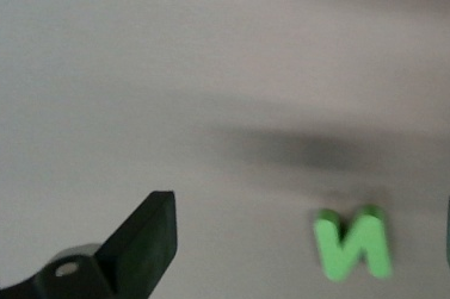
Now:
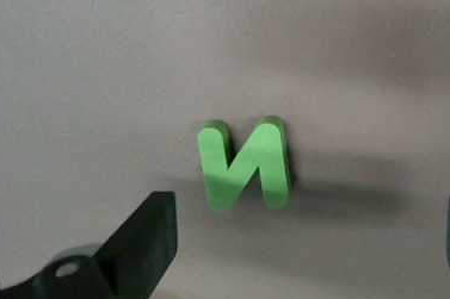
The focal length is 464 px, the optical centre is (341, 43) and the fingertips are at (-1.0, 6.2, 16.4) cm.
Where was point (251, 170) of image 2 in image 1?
[359, 253]
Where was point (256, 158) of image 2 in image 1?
[362, 244]
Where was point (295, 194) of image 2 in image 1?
[393, 266]
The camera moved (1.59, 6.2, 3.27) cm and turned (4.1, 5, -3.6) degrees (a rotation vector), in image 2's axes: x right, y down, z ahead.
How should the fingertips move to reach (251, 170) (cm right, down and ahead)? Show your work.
Same point in image 1: (359, 253)
Lens distortion: small
With the camera's turn undone = (359, 253) rotated by (-4.1, -5, 3.6) degrees = (304, 294)
Shift in y = 294 - 170 = 124 px
Pixels from centre = 294 - 43 = 251 px
Depth = (focal length * move down - pixels from centre * move ahead) / shift = (464 * 6.2 - 251 * 3.27) / 124 = (2876.8 - 820.77) / 124 = 2056.03 / 124 = 16.6 cm
Right of the camera = (x - centre x) * depth / focal length = (251 - 341) * 16.6 / 464 = -3.2 cm
Down from the camera = (y - centre y) * depth / focal length = (170 - 43) * 16.6 / 464 = 4.5 cm
From the fingertips = (right, down, depth) - fingertips = (-3.2, 4.5, 16.6) - (-1.0, 6.2, 16.4) = (-2.2, -1.7, 0.2) cm
Between the fingers? maybe
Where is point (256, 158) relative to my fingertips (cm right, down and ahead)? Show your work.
Same point in image 1: (362, 244)
Lens distortion: small
With the camera's turn undone = (362, 244) rotated by (-4.1, -5, 3.6) degrees = (307, 285)
Shift in y = 285 - 158 = 127 px
Pixels from centre = 285 - 43 = 242 px
Depth = (focal length * move down - pixels from centre * move ahead) / shift = (464 * 6.2 - 242 * 3.27) / 127 = (2876.8 - 791.34) / 127 = 2085.46 / 127 = 16.4 cm
Right of the camera = (x - centre x) * depth / focal length = (256 - 341) * 16.4 / 464 = -3.0 cm
Down from the camera = (y - centre y) * depth / focal length = (158 - 43) * 16.4 / 464 = 4.1 cm
From the fingertips = (right, down, depth) - fingertips = (-3.0, 4.1, 16.4) - (-1.0, 6.2, 16.4) = (-2.0, -2.1, 0.0) cm
Between the fingers? no
